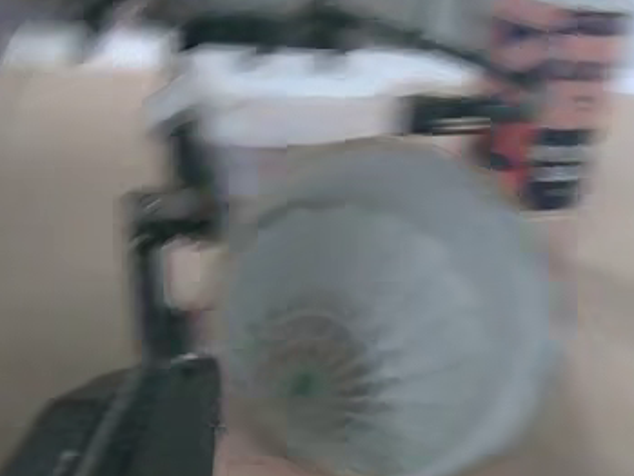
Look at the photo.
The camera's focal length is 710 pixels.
What distance separates pixel column 193, row 57 from the camera, in millimeters? A rough figure will do. Reply in plain English. Answer: That's 239 mm.
What's the range from the camera to pixel column 554, row 40, in millimeters? A rough figure will do. Reply in plain English. Answer: The camera is 318 mm from pixel column 554, row 40.
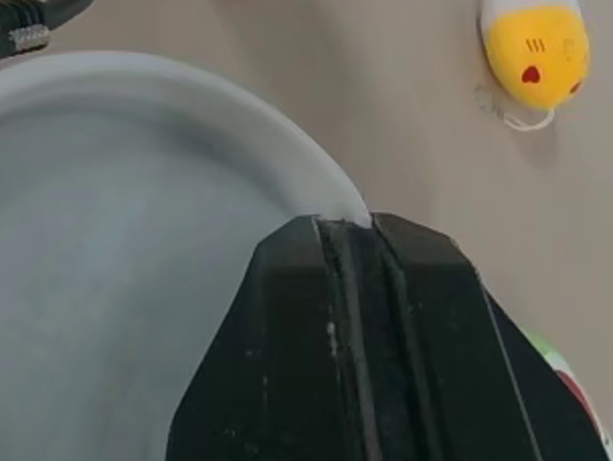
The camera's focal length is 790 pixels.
What distance separates pixel column 458, row 3 from the camera, in millimeters? A rough figure will do. Reply in plain English. Answer: That's 479 mm.
What's the range from the camera to pixel column 476, row 91, in millimeters? A rough figure will do. Reply in plain English. Answer: The camera is 460 mm from pixel column 476, row 91.
